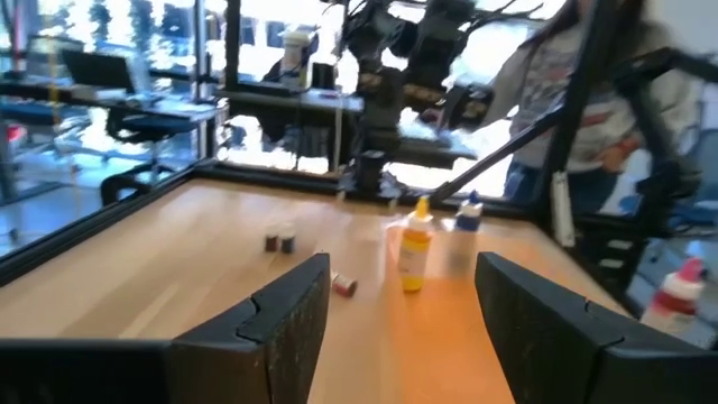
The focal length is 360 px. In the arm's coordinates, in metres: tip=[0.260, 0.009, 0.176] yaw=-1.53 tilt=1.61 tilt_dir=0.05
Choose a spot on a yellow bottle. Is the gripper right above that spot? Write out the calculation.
Yellow bottle: pixel (417, 231)
Where the gripper would land: below the picture
Error right in the picture: about 0.067 m
Error up in the picture: about 0.296 m
Picture right, in the arm's axes = (cos(yaw), sin(yaw)) = (cos(-1.53), sin(-1.53)) = (0.041, -0.999)
Picture up, in the arm's axes = (-sin(yaw), cos(yaw)) = (0.999, 0.041)
Move = error right * picture right + error up * picture up = 0.067 * (0.041, -0.999) + 0.296 * (0.999, 0.041) = (0.298, -0.055) m
New position = tip + move = (0.260, 0.009) + (0.298, -0.055) = (0.558, -0.046) m
Length of the move = sqrt(0.298^2 + (-0.055)^2) = 0.303 m
Lined up (within 0.02 m)? 0.303 >= 0.02, so no
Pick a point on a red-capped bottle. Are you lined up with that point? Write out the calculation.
Red-capped bottle: pixel (669, 314)
Where the gripper would land: below the picture
Error right in the picture: about 0.317 m
Error up in the picture: about 0.214 m
Picture right, in the arm's axes = (cos(yaw), sin(yaw)) = (cos(-1.53), sin(-1.53)) = (0.041, -0.999)
Picture up, in the arm's axes = (-sin(yaw), cos(yaw)) = (0.999, 0.041)
Move = error right * picture right + error up * picture up = 0.317 * (0.041, -0.999) + 0.214 * (0.999, 0.041) = (0.227, -0.308) m
New position = tip + move = (0.260, 0.009) + (0.227, -0.308) = (0.487, -0.299) m
Length of the move = sqrt(0.227^2 + (-0.308)^2) = 0.383 m
Lined up (within 0.02 m)? 0.383 >= 0.02, so no
